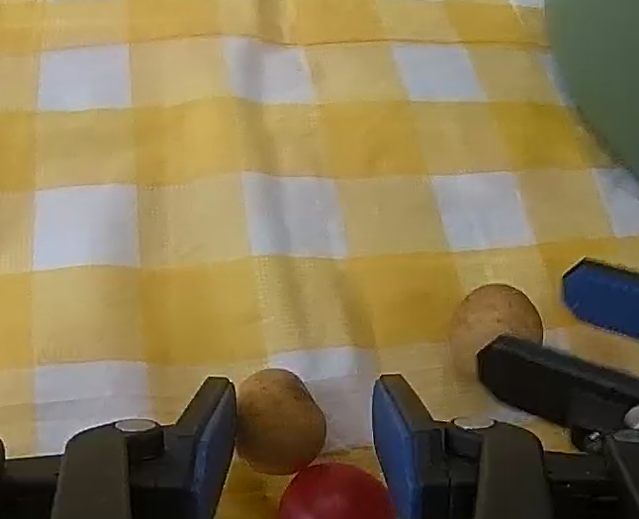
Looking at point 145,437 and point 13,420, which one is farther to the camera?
point 13,420

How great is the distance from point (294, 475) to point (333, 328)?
4.6 centimetres

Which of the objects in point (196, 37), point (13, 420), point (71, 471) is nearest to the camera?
point (71, 471)

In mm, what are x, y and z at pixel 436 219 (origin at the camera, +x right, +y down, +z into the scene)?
(36, -12, 226)

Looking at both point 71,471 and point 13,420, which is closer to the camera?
point 71,471

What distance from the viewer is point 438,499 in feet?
0.343

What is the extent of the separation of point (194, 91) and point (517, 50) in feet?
0.422

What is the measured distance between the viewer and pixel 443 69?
259 millimetres

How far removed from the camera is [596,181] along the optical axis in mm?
248

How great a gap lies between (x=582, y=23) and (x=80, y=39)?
0.550 feet

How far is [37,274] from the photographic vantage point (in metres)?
0.191

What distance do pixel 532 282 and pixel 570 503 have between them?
5.29 inches

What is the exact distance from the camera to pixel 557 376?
0.155 metres

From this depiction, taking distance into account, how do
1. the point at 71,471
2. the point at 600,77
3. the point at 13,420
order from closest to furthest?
the point at 71,471
the point at 13,420
the point at 600,77

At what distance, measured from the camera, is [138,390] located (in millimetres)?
181

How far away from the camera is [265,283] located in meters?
0.202

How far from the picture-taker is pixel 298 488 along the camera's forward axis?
157mm

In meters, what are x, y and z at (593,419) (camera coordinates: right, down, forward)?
(0.059, 0.035, 0.149)

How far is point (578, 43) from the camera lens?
0.228 m

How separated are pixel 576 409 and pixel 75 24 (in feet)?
0.656

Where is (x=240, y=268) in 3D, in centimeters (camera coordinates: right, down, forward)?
(-2.2, 0.2, 20.4)

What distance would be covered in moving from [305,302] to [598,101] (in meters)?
0.121

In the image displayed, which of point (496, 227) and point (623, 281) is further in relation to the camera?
point (496, 227)
